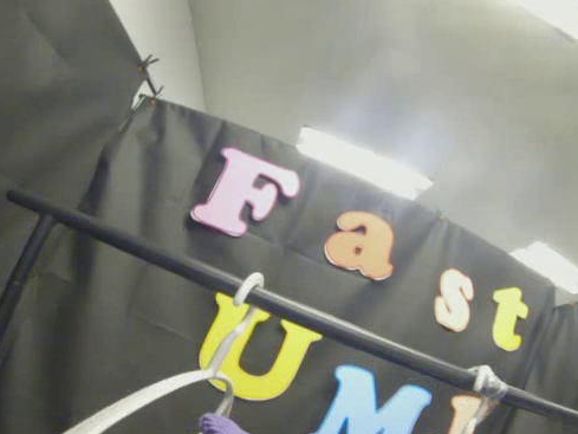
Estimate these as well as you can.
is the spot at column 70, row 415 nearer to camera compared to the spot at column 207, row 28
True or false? True
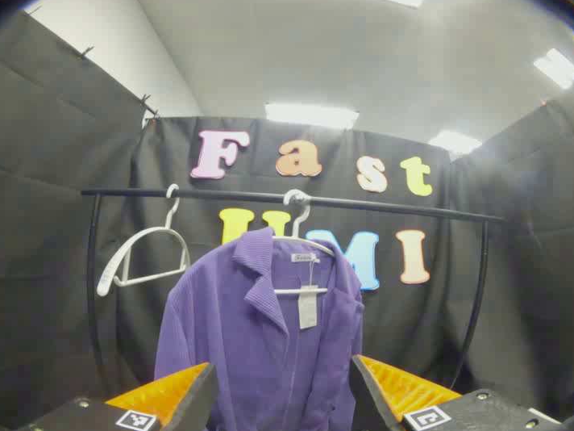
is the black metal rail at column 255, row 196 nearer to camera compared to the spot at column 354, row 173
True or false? True
